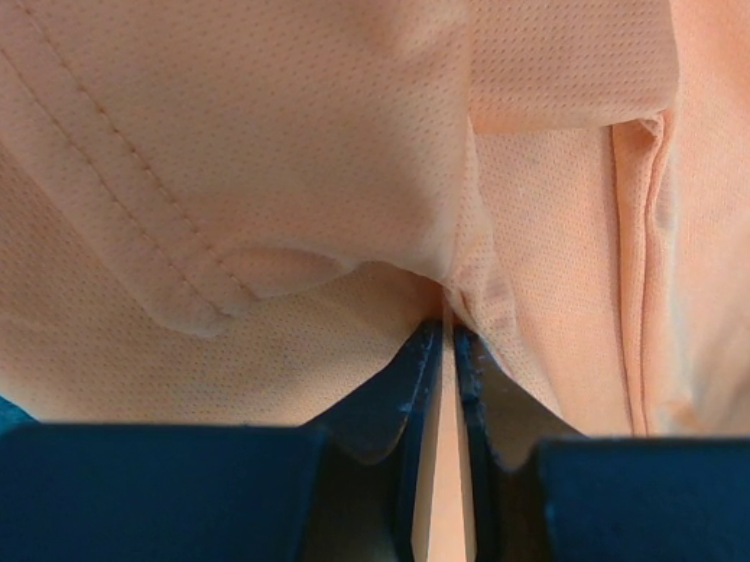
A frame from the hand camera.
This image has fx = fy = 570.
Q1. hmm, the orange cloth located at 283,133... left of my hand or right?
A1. Left

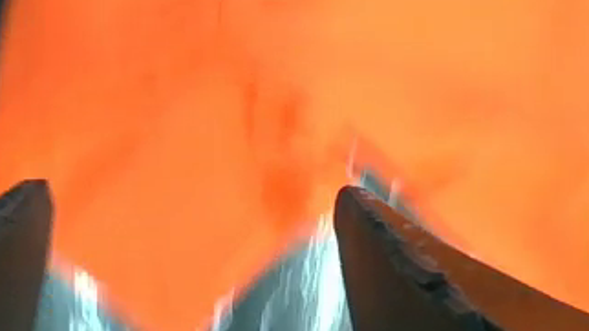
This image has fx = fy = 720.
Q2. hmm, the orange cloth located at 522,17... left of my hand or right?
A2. Right

